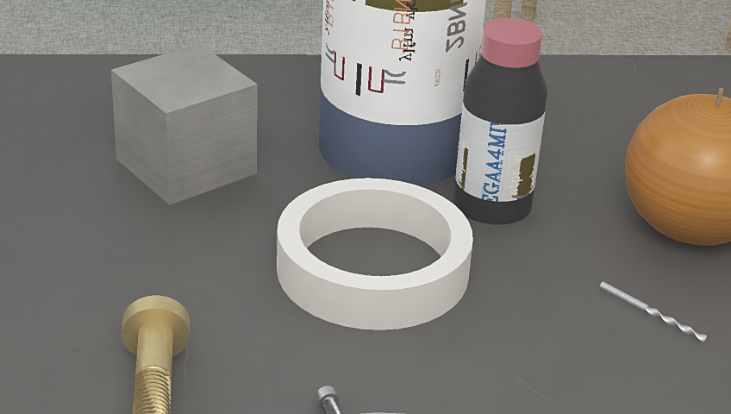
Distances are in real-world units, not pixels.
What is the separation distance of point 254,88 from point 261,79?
12.4 cm

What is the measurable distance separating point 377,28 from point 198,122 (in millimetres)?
106

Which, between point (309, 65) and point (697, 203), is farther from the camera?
point (309, 65)

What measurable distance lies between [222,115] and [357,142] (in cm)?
7.6

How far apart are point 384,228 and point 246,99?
101 mm

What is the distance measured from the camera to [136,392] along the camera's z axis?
582 mm

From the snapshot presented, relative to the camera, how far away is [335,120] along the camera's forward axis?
2.480ft

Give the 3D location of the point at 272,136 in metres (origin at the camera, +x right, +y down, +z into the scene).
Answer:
(-0.054, -0.041, 0.799)

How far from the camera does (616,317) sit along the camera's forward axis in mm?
671

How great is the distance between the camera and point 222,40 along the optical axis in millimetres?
2449

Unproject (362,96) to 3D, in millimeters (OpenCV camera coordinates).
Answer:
(-2, -59, 734)

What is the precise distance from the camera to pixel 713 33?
2.57 metres

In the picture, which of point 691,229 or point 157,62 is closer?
point 691,229

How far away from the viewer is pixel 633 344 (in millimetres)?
654

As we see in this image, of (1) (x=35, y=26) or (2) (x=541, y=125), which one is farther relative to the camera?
(1) (x=35, y=26)

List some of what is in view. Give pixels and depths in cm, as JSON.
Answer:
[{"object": "block", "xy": [184, 122], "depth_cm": 71.4}]

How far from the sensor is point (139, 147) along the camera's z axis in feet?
2.43

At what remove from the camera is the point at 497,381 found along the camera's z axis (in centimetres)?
62.7
